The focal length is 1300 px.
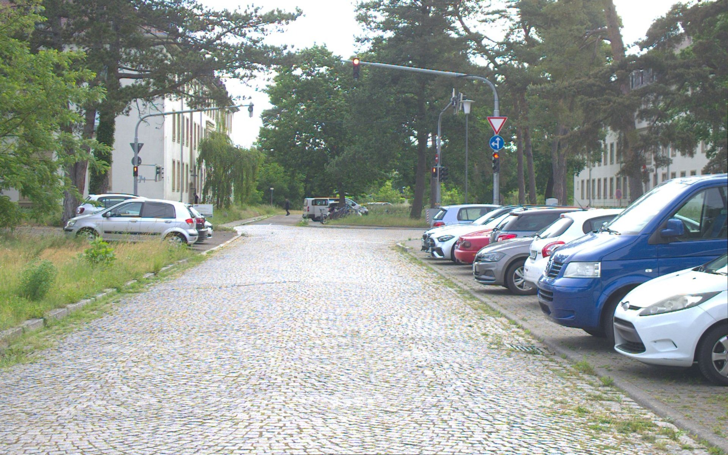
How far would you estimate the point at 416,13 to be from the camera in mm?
78066

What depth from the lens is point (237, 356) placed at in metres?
12.7

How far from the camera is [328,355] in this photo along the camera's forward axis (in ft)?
42.7

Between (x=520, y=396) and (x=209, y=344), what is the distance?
4290 mm

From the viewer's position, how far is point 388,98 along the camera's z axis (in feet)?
258

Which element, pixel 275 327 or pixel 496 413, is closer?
pixel 496 413

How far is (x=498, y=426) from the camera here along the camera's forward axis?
9.16 meters

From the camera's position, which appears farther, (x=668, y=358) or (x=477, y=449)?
(x=668, y=358)

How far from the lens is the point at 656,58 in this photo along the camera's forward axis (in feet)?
124

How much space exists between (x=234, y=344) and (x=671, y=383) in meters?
4.60

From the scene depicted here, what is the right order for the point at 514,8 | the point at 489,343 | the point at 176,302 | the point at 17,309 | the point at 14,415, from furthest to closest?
the point at 514,8
the point at 176,302
the point at 17,309
the point at 489,343
the point at 14,415

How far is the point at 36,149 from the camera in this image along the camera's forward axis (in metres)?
35.7

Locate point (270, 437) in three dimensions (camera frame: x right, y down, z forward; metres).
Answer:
(-0.58, 1.37, 8.35)

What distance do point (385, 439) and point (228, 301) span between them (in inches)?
436

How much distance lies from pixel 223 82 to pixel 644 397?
2023 inches

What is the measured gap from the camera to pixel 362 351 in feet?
44.4

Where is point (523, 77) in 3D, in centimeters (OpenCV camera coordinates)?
(895, -796, 7162)

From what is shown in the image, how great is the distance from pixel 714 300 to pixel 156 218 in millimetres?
26773

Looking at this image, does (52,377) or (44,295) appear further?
(44,295)

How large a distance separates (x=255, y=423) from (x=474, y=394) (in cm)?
253

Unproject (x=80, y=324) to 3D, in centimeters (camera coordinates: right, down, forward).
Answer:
(-360, 130, 1669)

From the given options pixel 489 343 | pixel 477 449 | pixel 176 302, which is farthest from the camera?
pixel 176 302

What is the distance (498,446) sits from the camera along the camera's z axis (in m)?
8.36
